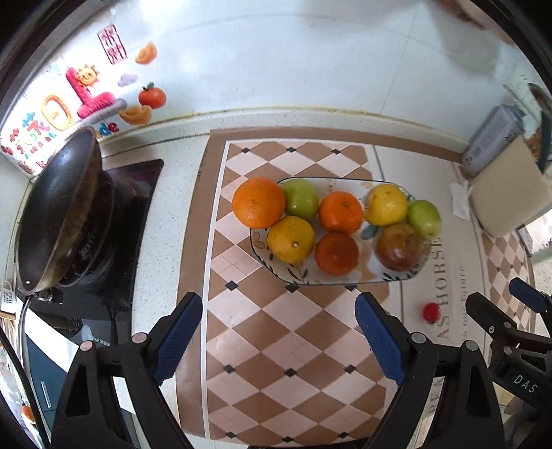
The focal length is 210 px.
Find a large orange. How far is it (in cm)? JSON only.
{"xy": [259, 200], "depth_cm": 24.1}
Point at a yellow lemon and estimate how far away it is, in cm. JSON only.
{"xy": [290, 239], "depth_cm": 24.1}
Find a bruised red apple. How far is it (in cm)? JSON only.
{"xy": [399, 245], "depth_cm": 23.4}
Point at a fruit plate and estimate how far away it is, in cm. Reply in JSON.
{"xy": [368, 270], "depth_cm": 27.4}
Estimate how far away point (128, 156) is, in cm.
38.9
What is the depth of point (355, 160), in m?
0.357
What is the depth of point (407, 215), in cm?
26.2
